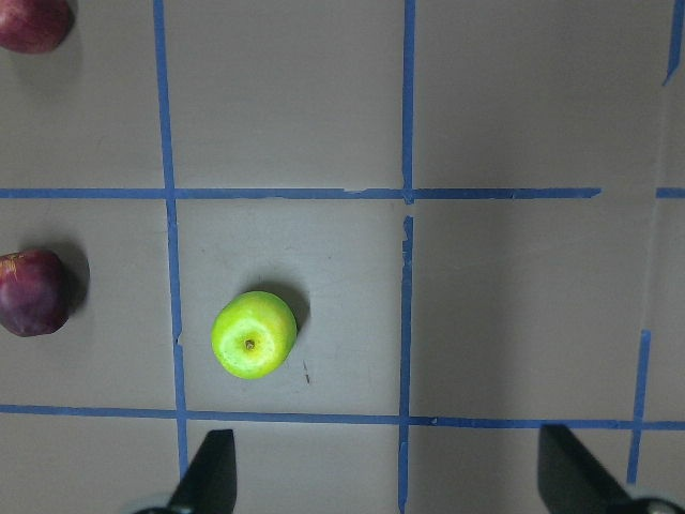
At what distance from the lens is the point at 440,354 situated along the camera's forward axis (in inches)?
20.17

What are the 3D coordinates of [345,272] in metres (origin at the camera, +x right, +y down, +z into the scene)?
(0.000, 0.014, 0.504)

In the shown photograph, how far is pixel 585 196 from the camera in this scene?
47.8 centimetres

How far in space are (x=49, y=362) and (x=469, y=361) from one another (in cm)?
45.0

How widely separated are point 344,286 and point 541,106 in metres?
0.256

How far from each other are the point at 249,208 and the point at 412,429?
0.945ft

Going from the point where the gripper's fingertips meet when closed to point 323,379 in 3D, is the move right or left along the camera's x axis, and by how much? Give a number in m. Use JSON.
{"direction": "left", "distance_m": 0.035}

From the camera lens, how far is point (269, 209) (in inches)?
19.61

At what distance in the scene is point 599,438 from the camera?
0.516m

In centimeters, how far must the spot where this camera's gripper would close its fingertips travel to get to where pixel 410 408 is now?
38.1

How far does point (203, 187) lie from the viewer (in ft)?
1.635

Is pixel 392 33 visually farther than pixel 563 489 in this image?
Yes

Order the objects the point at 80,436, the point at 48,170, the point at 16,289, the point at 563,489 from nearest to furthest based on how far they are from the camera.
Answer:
the point at 563,489, the point at 16,289, the point at 48,170, the point at 80,436

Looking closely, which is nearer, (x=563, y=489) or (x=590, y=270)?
(x=563, y=489)

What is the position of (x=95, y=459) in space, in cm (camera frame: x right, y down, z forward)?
(-27.9, 22.5, 55.5)

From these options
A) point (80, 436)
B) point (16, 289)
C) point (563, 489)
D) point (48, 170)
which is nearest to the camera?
point (563, 489)

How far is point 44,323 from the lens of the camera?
47.9 centimetres

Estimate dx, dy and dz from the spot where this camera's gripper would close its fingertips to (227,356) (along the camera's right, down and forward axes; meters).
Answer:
(-0.120, 0.031, 0.293)

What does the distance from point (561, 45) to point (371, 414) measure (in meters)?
0.407

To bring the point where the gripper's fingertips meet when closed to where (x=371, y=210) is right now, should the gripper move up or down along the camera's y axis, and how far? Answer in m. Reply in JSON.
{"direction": "up", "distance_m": 0.106}

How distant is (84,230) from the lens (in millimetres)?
512

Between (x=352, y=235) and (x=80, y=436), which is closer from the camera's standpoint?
(x=352, y=235)

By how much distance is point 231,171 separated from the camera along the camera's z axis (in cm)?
49.4

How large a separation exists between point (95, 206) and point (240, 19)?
0.772 feet

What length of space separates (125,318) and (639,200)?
1.742ft

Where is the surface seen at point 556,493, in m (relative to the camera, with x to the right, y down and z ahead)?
(0.057, 0.063, 0.134)

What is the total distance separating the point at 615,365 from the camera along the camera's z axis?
0.503 m
